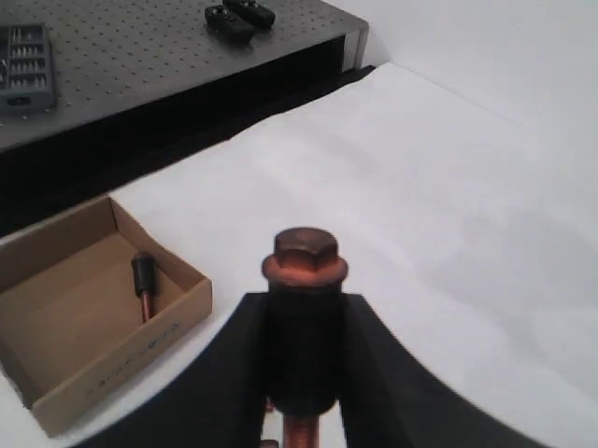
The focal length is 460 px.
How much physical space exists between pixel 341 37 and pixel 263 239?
0.403m

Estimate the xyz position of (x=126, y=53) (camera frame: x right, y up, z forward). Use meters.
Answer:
(-0.223, 0.194, 0.600)

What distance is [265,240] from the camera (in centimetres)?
47.3

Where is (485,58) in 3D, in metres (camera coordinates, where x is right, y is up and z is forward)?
(0.258, 0.203, 0.647)

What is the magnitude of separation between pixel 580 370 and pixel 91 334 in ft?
1.395

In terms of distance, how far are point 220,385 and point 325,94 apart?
659 mm

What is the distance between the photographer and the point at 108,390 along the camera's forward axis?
0.341 meters

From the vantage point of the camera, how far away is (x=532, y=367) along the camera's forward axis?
41.0 cm

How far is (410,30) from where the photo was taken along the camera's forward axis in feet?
2.319

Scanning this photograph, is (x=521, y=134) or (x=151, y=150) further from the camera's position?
(x=521, y=134)

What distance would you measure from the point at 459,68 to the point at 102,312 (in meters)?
0.572

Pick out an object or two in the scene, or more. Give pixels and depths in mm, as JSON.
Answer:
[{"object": "box", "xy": [121, 359], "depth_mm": 330}, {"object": "copper bolt", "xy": [305, 258], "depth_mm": 101}]

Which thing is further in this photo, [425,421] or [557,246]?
[557,246]

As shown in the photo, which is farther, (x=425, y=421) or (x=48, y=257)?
(x=48, y=257)

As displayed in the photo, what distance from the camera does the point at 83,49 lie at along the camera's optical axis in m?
0.594

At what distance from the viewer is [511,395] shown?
0.390 meters

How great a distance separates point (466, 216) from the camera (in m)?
0.535

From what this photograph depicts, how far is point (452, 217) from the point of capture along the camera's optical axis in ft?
1.739
